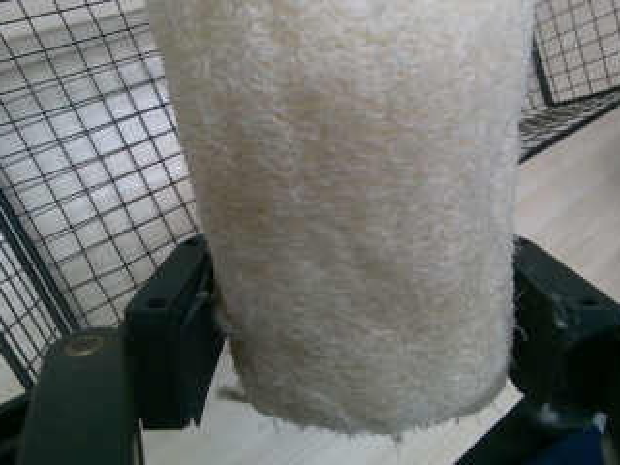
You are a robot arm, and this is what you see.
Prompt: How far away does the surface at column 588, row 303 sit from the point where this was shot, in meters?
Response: 0.069 m.

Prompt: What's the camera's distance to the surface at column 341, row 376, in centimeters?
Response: 6.6 cm.

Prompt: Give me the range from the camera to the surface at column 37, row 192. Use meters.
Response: 0.192 m.

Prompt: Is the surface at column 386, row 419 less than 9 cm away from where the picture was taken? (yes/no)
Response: Yes.

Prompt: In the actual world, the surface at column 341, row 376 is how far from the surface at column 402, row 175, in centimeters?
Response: 3.3 cm.

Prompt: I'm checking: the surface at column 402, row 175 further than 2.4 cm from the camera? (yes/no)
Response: Yes.

